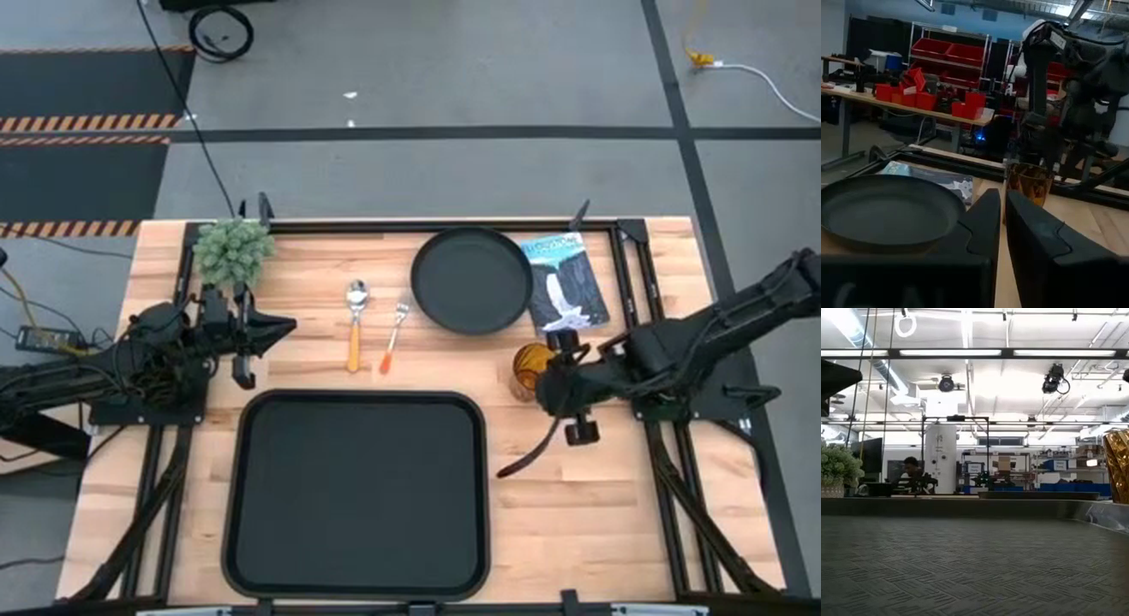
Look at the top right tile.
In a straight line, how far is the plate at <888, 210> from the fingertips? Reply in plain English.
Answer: Distance from the claw tips to the plate at <888, 210> is estimated at 0.438 metres.
